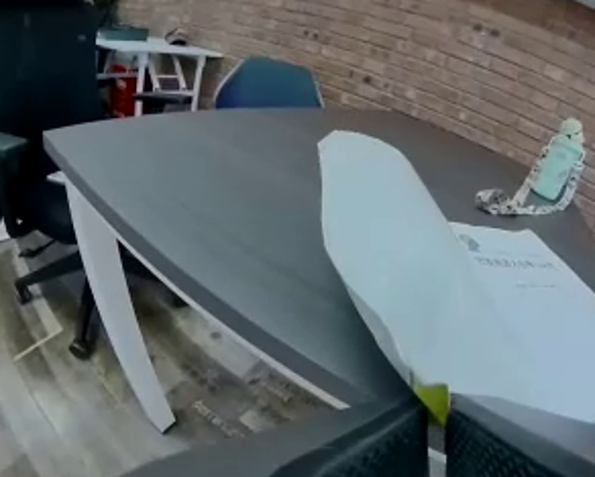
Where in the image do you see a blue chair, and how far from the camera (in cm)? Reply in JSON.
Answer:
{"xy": [267, 88], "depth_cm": 141.0}

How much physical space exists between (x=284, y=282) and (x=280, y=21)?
6.215 feet

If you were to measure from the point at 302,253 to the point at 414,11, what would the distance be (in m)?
1.465

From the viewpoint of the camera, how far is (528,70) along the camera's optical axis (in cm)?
94.5

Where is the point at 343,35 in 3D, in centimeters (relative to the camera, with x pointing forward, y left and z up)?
(144.7, -15.9, 103.1)

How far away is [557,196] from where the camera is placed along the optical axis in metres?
0.664

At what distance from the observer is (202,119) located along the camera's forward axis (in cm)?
61.3

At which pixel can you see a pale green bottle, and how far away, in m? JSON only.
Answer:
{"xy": [555, 166], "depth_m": 0.637}

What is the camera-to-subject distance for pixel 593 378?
0.156m

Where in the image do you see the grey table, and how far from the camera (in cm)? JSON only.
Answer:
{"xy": [190, 200], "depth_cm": 34.5}

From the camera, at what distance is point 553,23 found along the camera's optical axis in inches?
32.06

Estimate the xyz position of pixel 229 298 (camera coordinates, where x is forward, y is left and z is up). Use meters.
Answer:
(0.235, 0.050, -0.042)

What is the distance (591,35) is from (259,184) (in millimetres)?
1415

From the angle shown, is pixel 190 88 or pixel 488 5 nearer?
pixel 488 5

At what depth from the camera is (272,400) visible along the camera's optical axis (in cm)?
101.8

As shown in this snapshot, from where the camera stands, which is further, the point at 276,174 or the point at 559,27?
the point at 559,27

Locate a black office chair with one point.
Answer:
[29,66]

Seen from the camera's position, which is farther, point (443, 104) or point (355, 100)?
point (355, 100)

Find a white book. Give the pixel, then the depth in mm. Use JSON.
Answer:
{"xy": [543, 308], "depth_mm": 230}

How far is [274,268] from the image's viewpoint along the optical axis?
0.270 meters

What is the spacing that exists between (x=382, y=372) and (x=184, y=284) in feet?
0.546

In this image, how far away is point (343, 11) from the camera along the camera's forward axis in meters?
1.407
